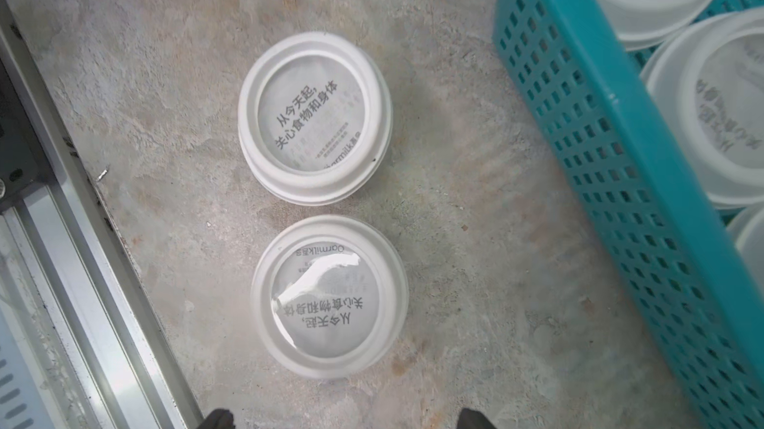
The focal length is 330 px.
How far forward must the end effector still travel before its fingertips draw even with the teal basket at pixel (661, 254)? 64 mm
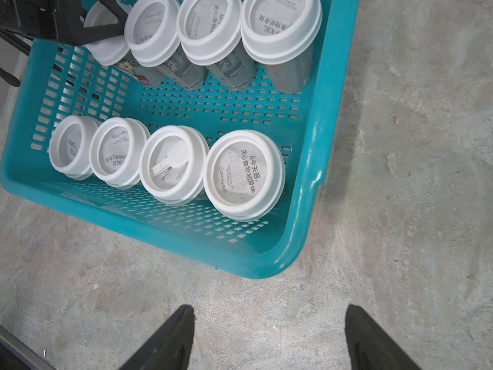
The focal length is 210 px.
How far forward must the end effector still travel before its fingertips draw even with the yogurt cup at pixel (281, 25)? 168 mm
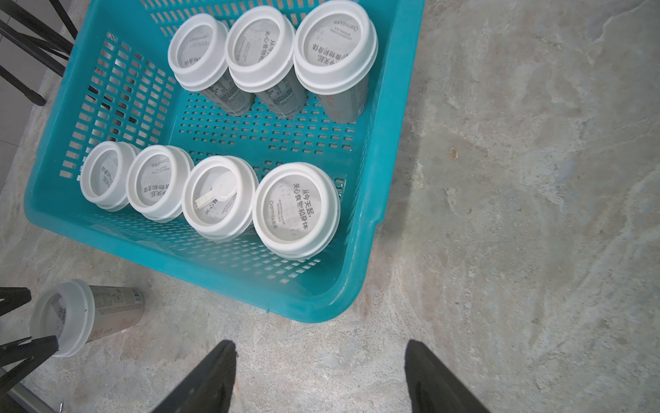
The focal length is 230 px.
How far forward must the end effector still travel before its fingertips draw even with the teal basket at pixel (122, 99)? 258 mm
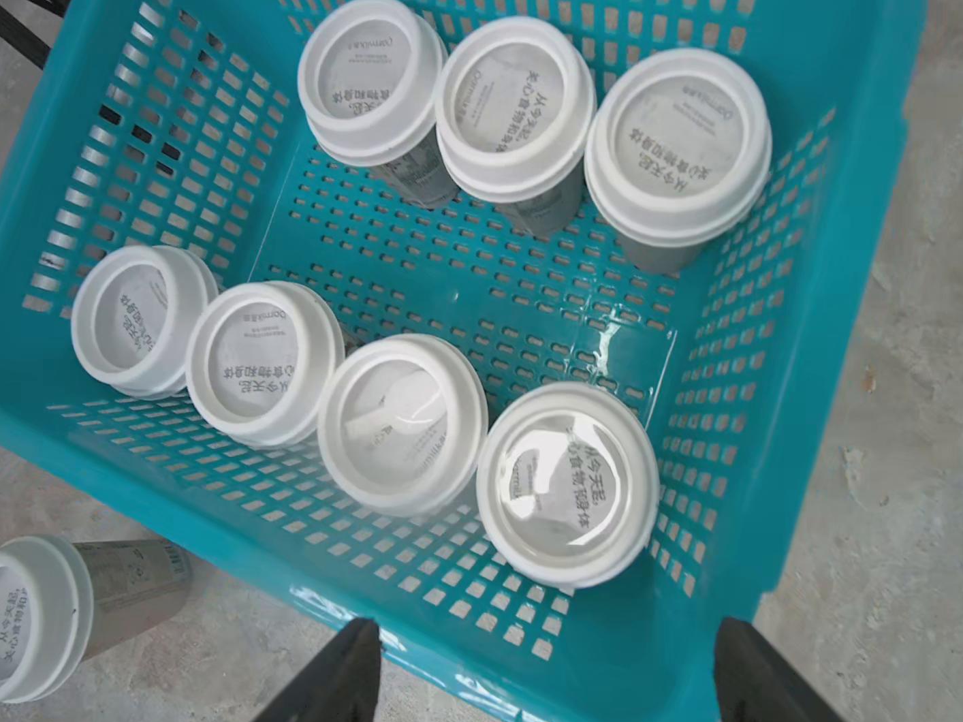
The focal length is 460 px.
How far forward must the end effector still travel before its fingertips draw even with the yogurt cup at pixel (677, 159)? 147 mm
